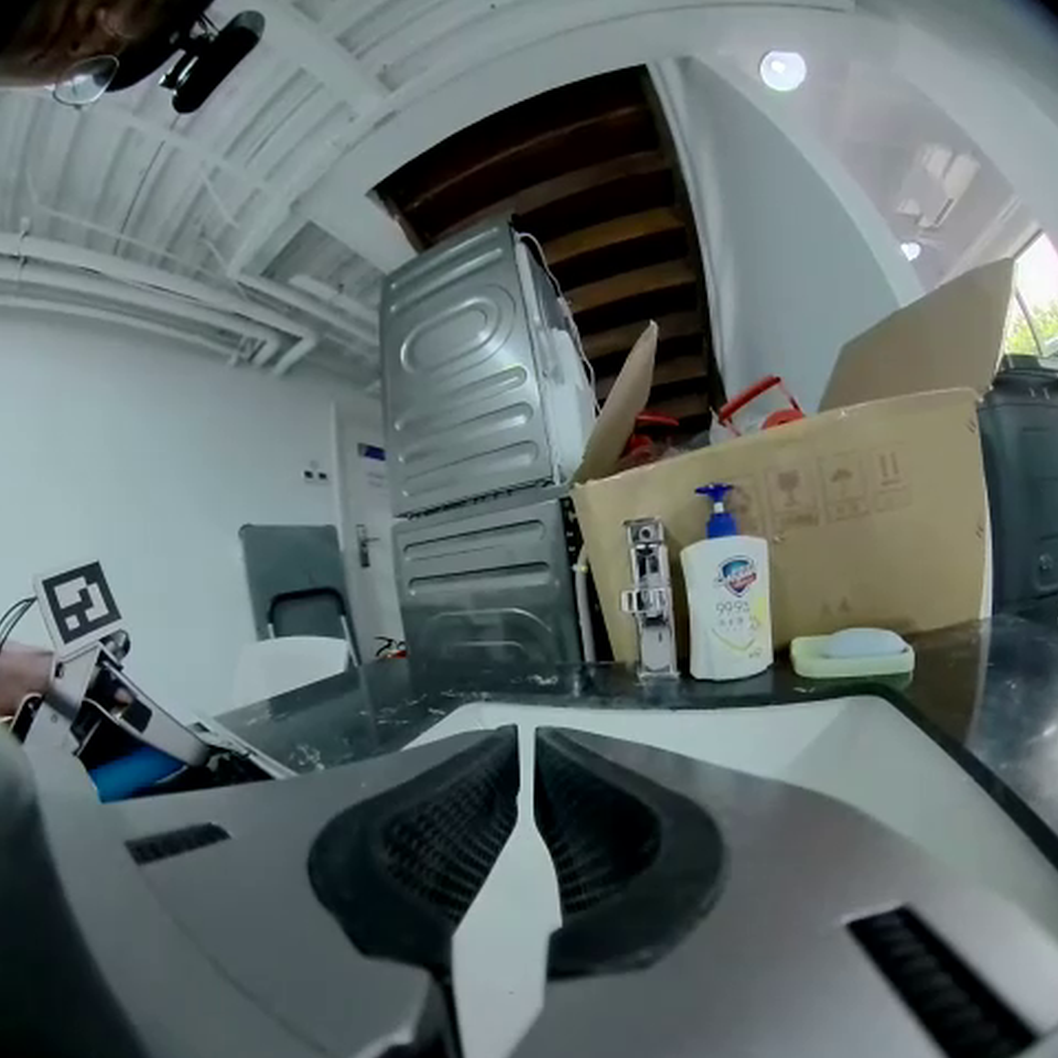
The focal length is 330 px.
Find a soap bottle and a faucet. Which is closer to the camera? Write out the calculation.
Soap bottle: at (728, 602), depth ~ 30.1 cm
Faucet: at (649, 594), depth ~ 35.0 cm
Depths: 30.1 < 35.0
Closer to the camera: soap bottle
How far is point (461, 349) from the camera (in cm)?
78.0
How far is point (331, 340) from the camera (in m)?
1.885
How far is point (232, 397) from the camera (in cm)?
160.8
